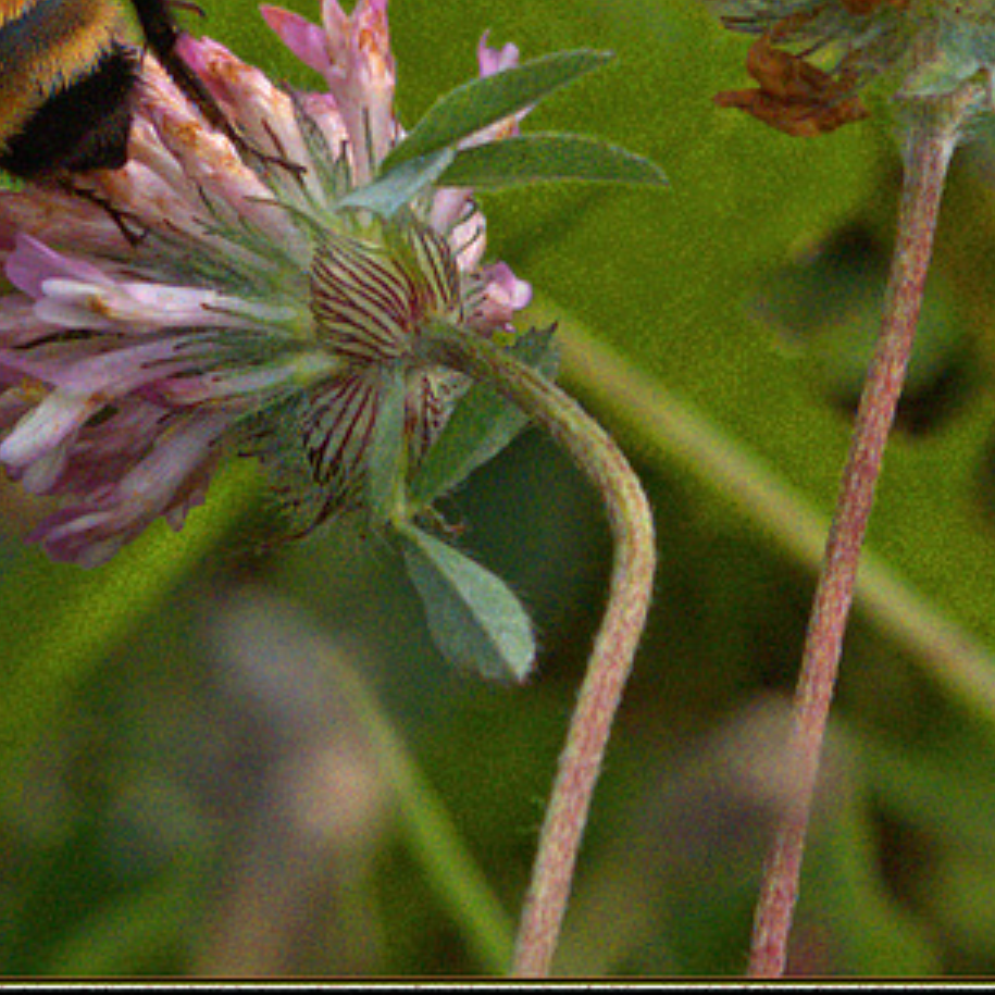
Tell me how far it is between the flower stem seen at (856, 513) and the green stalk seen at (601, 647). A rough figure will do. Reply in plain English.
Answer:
1 cm
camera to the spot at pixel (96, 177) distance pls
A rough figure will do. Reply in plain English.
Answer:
14 cm, roughly.
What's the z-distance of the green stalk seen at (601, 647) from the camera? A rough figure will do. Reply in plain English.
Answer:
It's 13 cm away.
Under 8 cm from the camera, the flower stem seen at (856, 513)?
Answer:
No
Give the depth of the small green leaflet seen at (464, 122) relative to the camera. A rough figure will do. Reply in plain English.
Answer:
Estimated at 13 cm.
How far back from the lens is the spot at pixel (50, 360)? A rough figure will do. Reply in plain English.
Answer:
Somewhere near 14 cm.
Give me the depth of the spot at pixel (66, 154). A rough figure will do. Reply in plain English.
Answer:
Looks like 14 cm.
